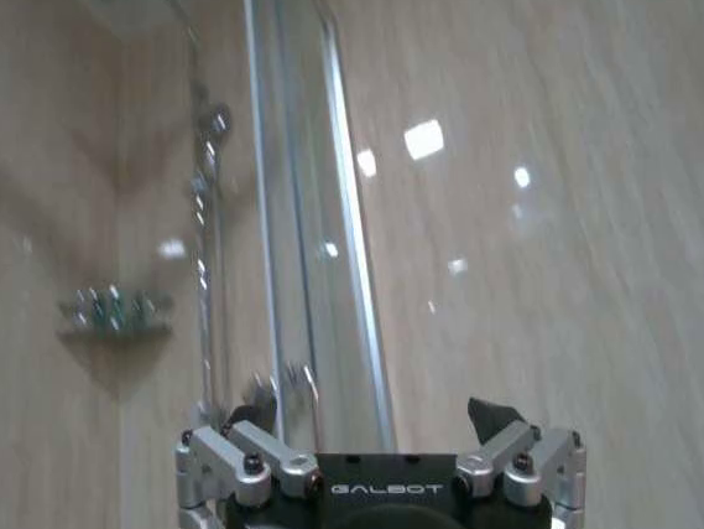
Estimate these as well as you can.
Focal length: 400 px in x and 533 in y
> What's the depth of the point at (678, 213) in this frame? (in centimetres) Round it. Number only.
80
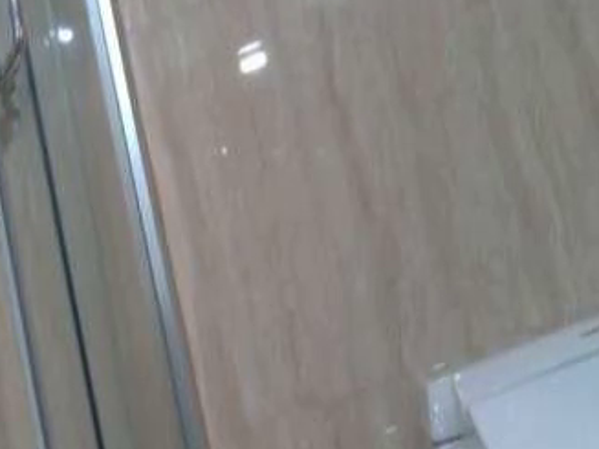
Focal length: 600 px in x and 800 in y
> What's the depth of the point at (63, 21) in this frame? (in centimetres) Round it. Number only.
101
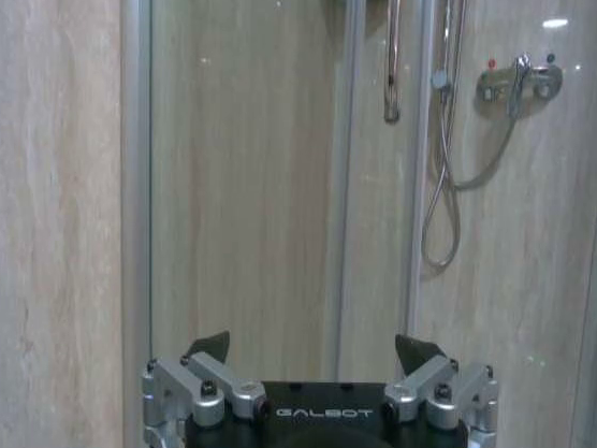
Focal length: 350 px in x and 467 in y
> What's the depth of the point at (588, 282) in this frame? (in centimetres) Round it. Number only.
90
